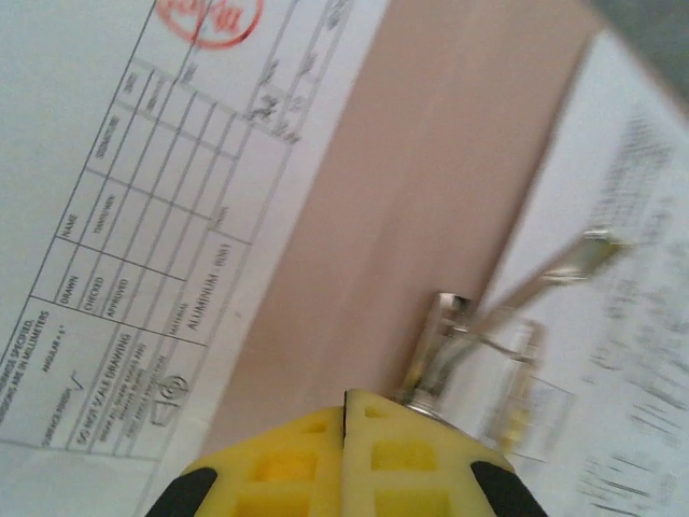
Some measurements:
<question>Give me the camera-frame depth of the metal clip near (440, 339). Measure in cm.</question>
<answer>Looks like 12.2 centimeters.</answer>
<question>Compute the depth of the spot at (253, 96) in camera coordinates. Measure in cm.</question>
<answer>Estimated at 9.5 centimeters.</answer>
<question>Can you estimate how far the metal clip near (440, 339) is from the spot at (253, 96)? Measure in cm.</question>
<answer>I get 8.2 centimeters.</answer>
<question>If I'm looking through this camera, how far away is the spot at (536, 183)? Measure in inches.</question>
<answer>About 5.3 inches.</answer>
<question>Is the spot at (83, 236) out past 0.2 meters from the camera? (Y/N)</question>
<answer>N</answer>
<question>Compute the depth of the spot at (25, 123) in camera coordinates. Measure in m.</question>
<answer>Roughly 0.078 meters.</answer>
